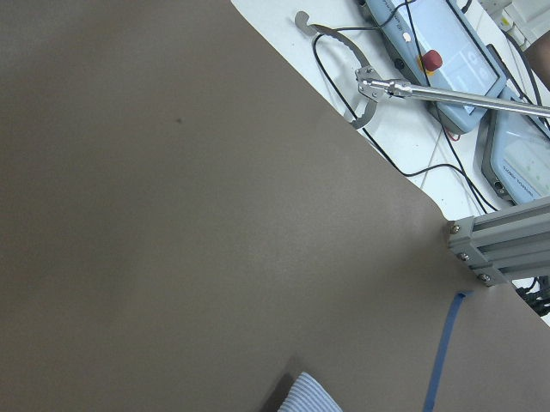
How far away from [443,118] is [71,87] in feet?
1.789

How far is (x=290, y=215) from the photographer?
0.291 m

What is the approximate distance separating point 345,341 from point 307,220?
0.091 metres

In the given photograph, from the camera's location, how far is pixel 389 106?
0.577 m

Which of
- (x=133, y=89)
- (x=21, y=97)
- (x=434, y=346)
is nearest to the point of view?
(x=21, y=97)

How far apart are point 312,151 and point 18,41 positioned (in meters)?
0.206

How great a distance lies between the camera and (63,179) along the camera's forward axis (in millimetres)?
217

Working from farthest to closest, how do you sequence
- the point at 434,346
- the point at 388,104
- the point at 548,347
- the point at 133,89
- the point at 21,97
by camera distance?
the point at 388,104 > the point at 548,347 > the point at 434,346 > the point at 133,89 > the point at 21,97

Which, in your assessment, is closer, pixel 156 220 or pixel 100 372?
pixel 100 372

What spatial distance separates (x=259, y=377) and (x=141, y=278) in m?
0.093

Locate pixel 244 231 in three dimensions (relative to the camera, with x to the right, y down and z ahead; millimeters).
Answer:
(-21, 15, 267)

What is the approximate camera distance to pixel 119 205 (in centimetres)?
22.9

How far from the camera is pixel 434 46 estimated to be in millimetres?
624

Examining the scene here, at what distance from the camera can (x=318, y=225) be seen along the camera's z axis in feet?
0.991

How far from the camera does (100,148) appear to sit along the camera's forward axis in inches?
9.15

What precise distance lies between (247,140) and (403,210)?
0.525ft

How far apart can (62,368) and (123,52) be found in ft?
0.623

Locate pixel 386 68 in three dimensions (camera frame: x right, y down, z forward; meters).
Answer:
(0.165, -0.210, 0.597)

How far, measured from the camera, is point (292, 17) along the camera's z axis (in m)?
0.523

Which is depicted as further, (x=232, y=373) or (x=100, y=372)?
(x=232, y=373)

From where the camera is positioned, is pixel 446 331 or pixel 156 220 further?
pixel 446 331

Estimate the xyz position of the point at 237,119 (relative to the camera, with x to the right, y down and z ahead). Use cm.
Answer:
(-2.8, -6.5, 29.1)

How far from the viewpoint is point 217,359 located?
233 mm
